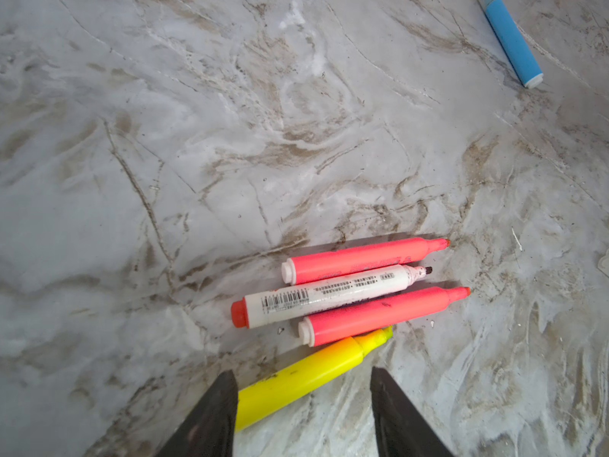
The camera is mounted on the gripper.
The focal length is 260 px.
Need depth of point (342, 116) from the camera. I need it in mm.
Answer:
Approximately 203 millimetres
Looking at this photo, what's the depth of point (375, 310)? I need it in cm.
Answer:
Approximately 15.1 centimetres
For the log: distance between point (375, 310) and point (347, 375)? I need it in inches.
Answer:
Approximately 1.5 inches
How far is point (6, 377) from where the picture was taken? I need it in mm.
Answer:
Approximately 113 millimetres
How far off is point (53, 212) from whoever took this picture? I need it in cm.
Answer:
Approximately 13.7 centimetres
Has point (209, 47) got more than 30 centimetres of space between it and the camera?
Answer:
Nope
